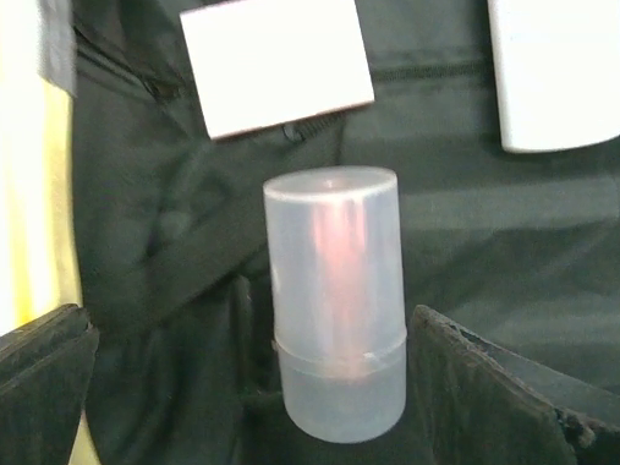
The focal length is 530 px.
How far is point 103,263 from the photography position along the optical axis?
176 millimetres

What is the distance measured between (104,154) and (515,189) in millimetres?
165

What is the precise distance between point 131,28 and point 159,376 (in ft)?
0.44

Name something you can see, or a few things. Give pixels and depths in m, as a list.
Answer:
- translucent capped tube (335,304): 0.189 m
- white card (276,55): 0.228 m

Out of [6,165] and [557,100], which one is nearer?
[6,165]

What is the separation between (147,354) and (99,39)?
111 mm

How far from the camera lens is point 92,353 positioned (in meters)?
0.14

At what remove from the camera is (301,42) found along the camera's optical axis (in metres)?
0.23

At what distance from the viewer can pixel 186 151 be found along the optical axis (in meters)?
0.23

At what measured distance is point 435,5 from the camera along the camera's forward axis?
23.9cm

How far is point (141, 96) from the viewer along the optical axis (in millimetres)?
208

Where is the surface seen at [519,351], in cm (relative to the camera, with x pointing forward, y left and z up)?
(23.8, -9.1, -5.3)

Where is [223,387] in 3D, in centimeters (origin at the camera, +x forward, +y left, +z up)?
(22.0, 3.7, -6.6)

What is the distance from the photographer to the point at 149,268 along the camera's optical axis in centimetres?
19.0

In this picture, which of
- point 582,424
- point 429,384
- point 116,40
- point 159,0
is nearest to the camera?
point 582,424

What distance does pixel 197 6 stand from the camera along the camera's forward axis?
0.749 ft

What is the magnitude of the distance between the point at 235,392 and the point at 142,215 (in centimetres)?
8.8

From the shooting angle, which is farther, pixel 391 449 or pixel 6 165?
pixel 391 449
